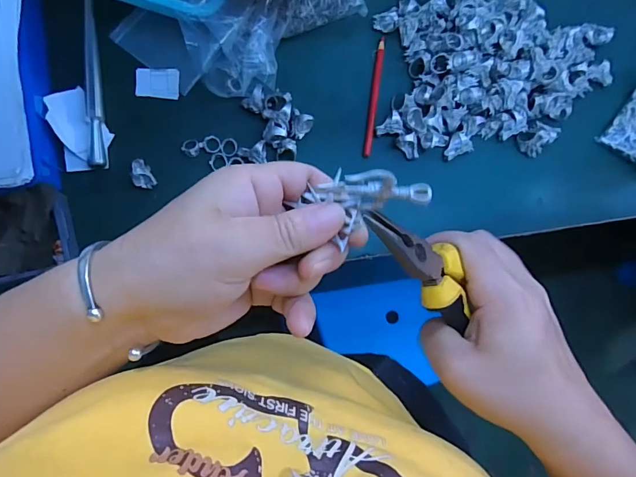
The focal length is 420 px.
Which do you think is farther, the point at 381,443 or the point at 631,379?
the point at 631,379

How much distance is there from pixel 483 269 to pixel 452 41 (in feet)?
1.45

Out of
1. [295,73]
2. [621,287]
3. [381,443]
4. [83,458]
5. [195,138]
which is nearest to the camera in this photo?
[83,458]

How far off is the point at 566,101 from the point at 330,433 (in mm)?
587

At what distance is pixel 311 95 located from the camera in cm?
57.5

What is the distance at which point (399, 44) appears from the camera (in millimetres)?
583

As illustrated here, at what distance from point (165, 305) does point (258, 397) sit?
76 millimetres

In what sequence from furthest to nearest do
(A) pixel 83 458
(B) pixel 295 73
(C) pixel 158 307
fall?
(B) pixel 295 73
(C) pixel 158 307
(A) pixel 83 458

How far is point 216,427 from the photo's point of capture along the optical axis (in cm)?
17.7

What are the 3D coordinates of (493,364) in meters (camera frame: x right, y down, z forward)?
(0.091, 0.066, 0.224)

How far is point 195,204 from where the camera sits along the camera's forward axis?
170 mm

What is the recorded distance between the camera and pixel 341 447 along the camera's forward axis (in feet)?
0.66

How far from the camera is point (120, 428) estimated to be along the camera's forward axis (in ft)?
0.51

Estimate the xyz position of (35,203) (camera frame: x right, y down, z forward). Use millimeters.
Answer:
(-309, -38, 433)

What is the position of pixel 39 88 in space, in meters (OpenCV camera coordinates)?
(-0.328, -0.176, 0.466)

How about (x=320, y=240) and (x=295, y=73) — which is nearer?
(x=320, y=240)

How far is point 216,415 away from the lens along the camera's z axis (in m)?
0.18

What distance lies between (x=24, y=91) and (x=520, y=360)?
485 millimetres

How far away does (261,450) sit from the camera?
181mm

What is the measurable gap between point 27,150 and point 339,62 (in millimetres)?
405

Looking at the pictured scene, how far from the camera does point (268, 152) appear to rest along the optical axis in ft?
1.77

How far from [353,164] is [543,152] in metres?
0.27

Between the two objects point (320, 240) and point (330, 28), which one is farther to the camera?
point (330, 28)
